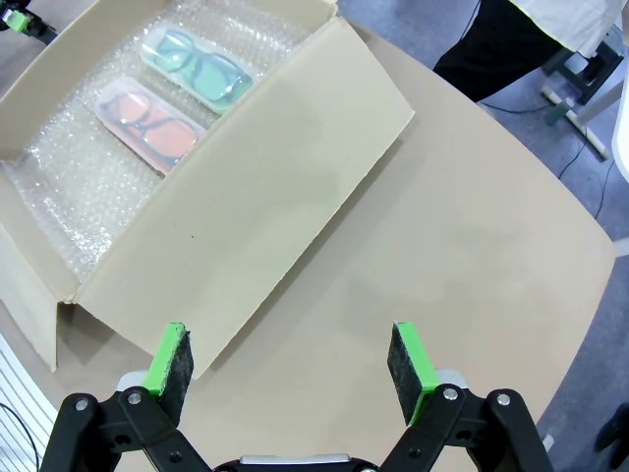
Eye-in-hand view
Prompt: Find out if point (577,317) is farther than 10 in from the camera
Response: Yes.

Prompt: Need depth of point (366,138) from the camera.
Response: About 0.319 m.

